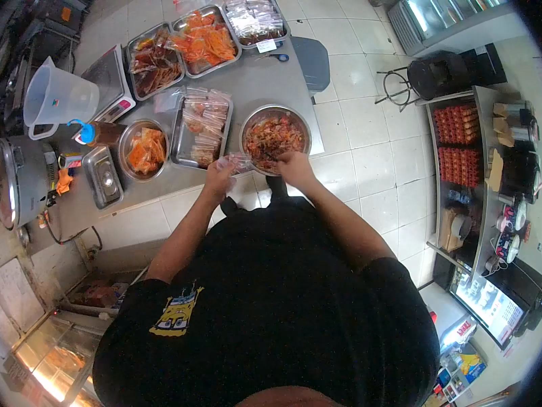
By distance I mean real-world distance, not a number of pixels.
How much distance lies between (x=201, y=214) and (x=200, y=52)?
54.9 centimetres

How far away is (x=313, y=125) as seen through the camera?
65.3 cm

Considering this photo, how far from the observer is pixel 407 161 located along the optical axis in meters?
1.561

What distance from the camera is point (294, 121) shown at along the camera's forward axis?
631mm

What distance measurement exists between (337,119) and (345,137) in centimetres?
15.3

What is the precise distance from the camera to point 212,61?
1.882ft

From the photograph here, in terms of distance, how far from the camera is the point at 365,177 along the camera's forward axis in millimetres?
1546

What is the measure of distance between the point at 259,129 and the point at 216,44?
1.093 ft

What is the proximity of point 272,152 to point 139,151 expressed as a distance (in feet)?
1.507

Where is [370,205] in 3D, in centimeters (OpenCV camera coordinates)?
(83.6, 2.2, 161.6)

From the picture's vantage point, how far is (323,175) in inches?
60.21

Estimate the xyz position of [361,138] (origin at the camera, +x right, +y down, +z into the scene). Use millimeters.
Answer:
(723, -511, 1482)

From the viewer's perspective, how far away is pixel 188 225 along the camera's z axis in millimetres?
471

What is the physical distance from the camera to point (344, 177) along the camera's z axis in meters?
1.547

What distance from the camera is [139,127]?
55.9 centimetres

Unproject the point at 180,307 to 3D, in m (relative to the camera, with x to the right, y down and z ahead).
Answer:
(-0.119, 0.141, 0.235)

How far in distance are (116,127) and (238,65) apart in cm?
49.5

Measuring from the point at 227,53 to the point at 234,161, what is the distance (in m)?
0.367
